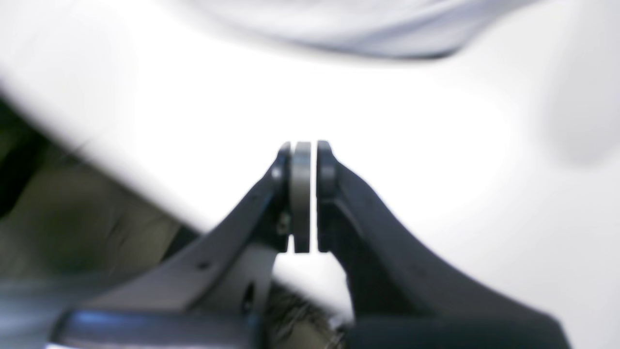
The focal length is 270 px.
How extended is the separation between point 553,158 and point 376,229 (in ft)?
0.774

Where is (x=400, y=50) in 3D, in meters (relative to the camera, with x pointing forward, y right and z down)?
(0.241, 0.082, -0.113)

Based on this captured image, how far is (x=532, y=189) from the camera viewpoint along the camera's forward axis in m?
0.210

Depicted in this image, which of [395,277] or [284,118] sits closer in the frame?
[395,277]

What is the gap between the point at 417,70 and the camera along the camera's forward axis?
23.7cm

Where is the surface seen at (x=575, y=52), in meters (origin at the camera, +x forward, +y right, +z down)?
(0.228, 0.231, -0.107)

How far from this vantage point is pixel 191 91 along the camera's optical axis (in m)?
0.234

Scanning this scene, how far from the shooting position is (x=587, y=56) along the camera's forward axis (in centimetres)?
22.7

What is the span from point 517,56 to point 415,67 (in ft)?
0.288

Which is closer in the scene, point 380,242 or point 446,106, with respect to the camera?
point 380,242

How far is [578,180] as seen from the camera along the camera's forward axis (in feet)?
0.690

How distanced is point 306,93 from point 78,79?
0.675 feet

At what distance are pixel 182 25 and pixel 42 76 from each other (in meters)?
0.135

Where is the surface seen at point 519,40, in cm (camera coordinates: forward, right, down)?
(23.2, 18.4, -11.9)

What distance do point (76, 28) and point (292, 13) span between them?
205mm

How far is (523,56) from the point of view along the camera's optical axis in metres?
0.230

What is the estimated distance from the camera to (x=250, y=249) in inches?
2.69

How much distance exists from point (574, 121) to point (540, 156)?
4.4cm

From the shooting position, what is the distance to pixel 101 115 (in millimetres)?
230

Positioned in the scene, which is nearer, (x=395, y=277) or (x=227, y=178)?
(x=395, y=277)

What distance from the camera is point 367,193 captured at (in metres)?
0.082
